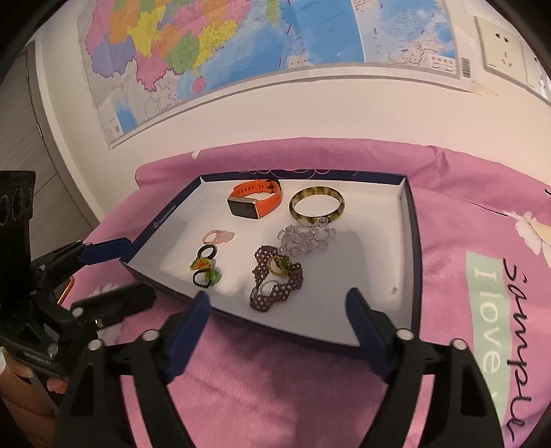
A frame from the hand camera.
What distance separates point (x=235, y=414) from the camera?
1: 10.5 cm 2: 17.5 cm 3: 6.2 cm 4: 29.5 cm
1
Between point (x=223, y=298) and point (x=133, y=166), which is nearer the lens?
1: point (x=223, y=298) 2: point (x=133, y=166)
1
the depth at point (x=274, y=63)?
1: 39.0 cm 2: 22.8 cm 3: 13.3 cm
2
How far apart are point (x=344, y=280) and point (x=223, y=298) in real space, point to point?
1: 20.8 cm 2: 82.4 cm 3: 41.4 cm 4: 10.4 cm
4
